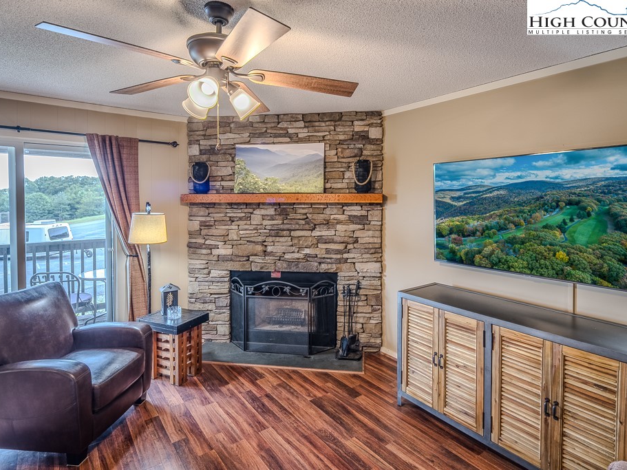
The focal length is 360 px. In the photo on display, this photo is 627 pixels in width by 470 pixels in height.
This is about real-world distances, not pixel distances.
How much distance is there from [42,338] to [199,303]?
162 cm

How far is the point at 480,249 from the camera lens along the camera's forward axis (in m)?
2.76

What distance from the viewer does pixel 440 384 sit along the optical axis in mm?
2511

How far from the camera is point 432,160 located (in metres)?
3.22

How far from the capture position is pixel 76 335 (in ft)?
8.98

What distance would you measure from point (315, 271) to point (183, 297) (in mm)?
1555

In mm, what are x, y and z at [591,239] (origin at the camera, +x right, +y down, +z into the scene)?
(1700, 25, 2163)

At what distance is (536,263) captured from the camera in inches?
95.5

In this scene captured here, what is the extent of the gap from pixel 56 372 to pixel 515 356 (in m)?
2.68

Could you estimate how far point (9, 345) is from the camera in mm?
2271

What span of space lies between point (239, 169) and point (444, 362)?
8.77ft

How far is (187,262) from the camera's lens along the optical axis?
4015mm

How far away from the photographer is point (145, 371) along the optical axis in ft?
8.97

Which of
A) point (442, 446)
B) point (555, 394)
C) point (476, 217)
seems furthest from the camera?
point (476, 217)

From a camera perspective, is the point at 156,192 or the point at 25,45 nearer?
the point at 25,45

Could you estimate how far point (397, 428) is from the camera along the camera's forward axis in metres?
2.50

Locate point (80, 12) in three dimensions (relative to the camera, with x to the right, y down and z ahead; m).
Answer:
(-1.15, -1.10, 1.76)

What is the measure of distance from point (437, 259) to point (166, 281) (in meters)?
2.85

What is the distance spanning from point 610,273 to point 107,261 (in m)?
4.21

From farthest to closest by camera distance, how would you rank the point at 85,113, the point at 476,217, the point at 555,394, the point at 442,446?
the point at 85,113 → the point at 476,217 → the point at 442,446 → the point at 555,394

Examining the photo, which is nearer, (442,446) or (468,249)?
(442,446)

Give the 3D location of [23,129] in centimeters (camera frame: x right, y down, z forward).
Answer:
(-253, -92, 311)

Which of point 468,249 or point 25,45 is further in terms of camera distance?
point 468,249
